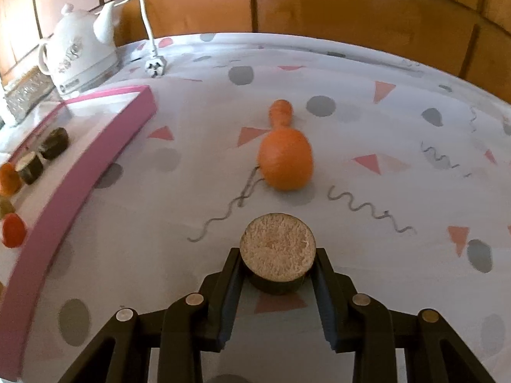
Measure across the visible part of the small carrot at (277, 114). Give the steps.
Real size ≈ 2.1 cm
Edges: (268, 114), (292, 114)
Size in the image = 292 - 268 = 24 px
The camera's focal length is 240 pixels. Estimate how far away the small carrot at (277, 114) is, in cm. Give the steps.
Distance from the camera = focal length * real size / size in the image = 240 * 2.1 / 24 = 21.0 cm
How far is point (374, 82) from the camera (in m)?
0.229
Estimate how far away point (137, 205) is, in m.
0.147
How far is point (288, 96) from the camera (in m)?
0.242
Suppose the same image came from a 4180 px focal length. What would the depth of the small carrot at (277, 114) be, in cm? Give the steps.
Distance from the camera = focal length * real size / size in the image = 4180 * 2.1 / 24 = 365.8 cm
